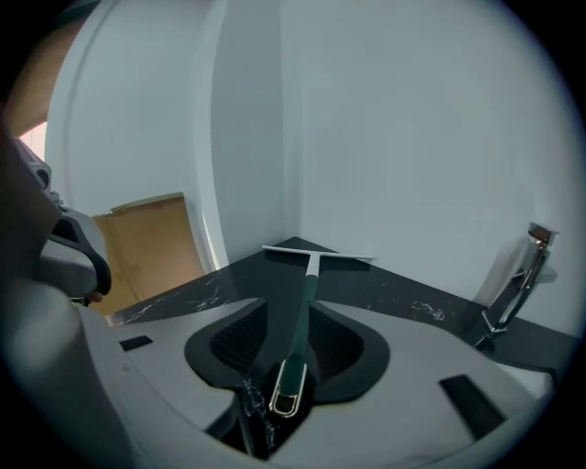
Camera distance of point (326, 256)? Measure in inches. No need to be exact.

The camera is separated from point (326, 256) by 12 in.

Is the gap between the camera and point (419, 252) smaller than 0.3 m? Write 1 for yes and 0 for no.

1

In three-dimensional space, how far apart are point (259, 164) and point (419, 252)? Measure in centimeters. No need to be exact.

Point (419, 252) lies at a distance from point (259, 164) of about 39 cm.

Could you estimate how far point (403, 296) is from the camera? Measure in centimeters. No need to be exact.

The depth of point (403, 296) is 18 cm.

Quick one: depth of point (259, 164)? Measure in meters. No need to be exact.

The range from the camera to point (259, 164) is 0.31 m.

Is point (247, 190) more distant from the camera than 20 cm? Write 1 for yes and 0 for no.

1

